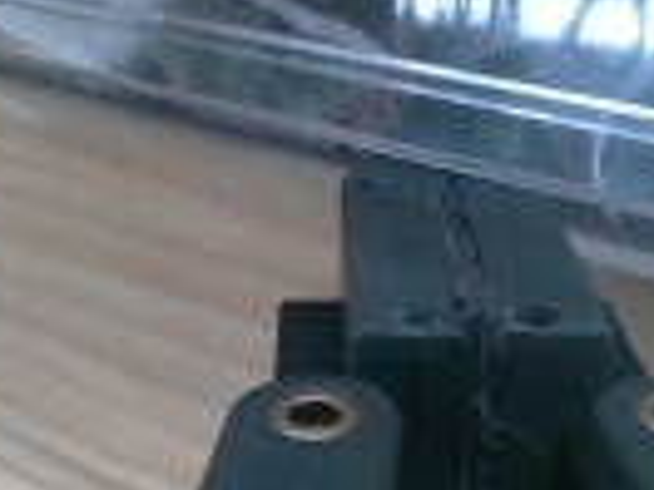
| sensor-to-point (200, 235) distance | 22.6 cm |
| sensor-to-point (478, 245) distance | 9.5 cm |
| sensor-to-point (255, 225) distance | 22.4 cm |
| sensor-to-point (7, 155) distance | 25.8 cm |
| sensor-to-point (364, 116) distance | 13.2 cm |
